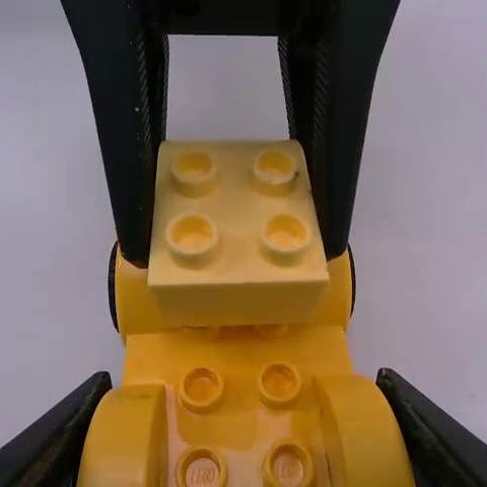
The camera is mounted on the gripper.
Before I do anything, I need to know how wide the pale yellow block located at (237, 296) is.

3.2 centimetres.

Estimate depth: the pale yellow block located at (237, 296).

7.4 centimetres.

